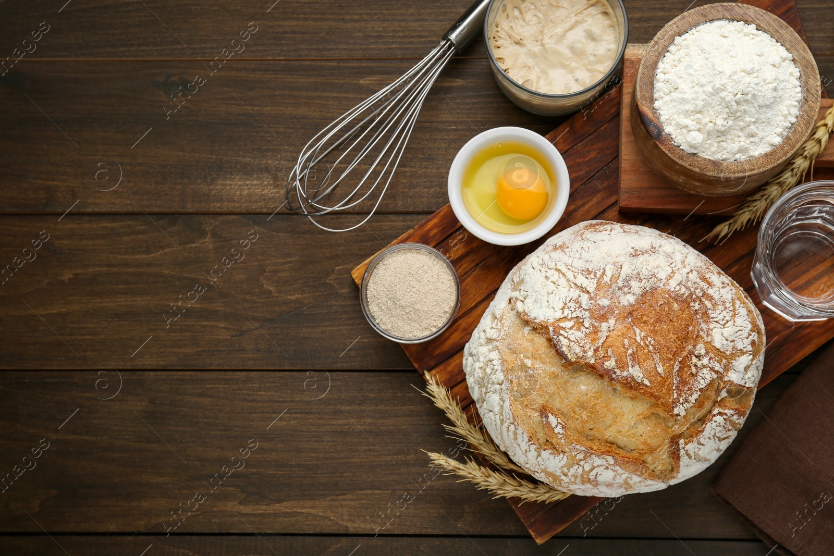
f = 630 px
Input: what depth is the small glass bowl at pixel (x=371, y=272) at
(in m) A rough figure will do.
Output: 0.50 m
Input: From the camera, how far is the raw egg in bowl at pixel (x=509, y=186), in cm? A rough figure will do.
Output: 47 cm
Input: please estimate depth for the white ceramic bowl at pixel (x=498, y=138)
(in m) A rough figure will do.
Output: 0.48 m
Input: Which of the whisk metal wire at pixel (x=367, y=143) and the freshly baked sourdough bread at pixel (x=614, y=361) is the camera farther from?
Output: the whisk metal wire
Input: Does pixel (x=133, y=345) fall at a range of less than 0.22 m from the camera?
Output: no
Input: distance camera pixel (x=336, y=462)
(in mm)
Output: 531 mm
